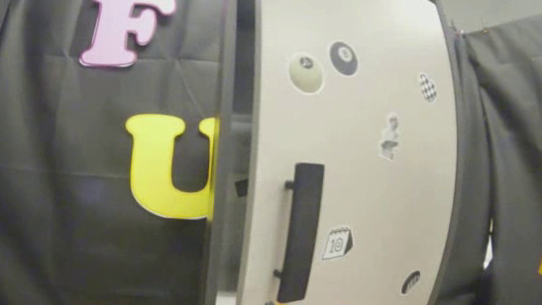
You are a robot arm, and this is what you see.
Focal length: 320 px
Query: If I'm looking through this camera, how far away is point column 162, row 286?
Result: Estimated at 0.801 meters.
Query: please estimate depth for point column 25, row 154
Result: The camera is 0.721 meters from point column 25, row 154.
Query: Does the camera see point column 131, row 299 at a greater distance than point column 167, row 63? (Y/N)
Result: N
Query: Where along the depth axis is point column 67, row 41, counting from the camera?
Result: 0.804 meters from the camera.
Query: distance from point column 25, row 154 to point column 162, row 286?
Result: Somewhere around 0.609 meters.
Query: What is the direct line distance between point column 167, row 63 and point column 109, row 151?
Result: Roughly 0.354 meters.
Query: From the camera's point of view, is point column 109, row 151 more than 0.4 meters away? (Y/N)
Result: Y
Query: How far is point column 84, row 224 from where the picture was taken?
Result: Around 0.753 meters.
